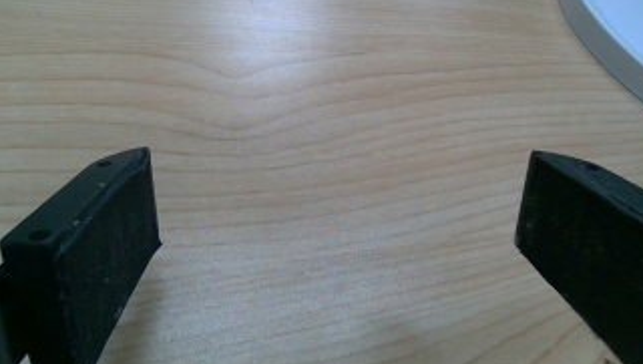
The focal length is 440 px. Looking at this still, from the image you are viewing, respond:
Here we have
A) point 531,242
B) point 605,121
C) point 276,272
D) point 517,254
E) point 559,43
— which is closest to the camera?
point 531,242

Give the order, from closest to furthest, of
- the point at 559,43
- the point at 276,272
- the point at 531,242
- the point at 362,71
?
1. the point at 531,242
2. the point at 276,272
3. the point at 362,71
4. the point at 559,43

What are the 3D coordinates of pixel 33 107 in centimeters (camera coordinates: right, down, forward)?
(-8.8, -2.3, 12.6)

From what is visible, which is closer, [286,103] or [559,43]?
[286,103]

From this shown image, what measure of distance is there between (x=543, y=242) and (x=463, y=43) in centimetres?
13.9

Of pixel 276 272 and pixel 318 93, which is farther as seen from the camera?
pixel 318 93

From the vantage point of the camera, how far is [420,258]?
13.1cm

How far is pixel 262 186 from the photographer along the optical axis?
0.431 feet

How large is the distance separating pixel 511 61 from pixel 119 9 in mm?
171

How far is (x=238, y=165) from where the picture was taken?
13.3cm

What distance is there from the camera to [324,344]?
0.110 m

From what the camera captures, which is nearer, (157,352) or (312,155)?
(157,352)

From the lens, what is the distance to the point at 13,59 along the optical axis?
0.134 metres

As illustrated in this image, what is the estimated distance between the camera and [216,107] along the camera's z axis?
144 millimetres

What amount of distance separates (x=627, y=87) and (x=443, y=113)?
0.363ft

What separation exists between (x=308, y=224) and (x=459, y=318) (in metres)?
0.049

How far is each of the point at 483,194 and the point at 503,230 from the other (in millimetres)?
14

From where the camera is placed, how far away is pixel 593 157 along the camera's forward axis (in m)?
0.179

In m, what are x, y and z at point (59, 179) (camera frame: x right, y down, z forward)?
(-0.072, -0.001, 0.115)

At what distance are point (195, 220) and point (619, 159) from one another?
0.168 m

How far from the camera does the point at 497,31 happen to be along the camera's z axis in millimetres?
217

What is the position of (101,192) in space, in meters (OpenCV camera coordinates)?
(-0.038, 0.002, 0.072)

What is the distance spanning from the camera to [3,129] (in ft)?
0.392
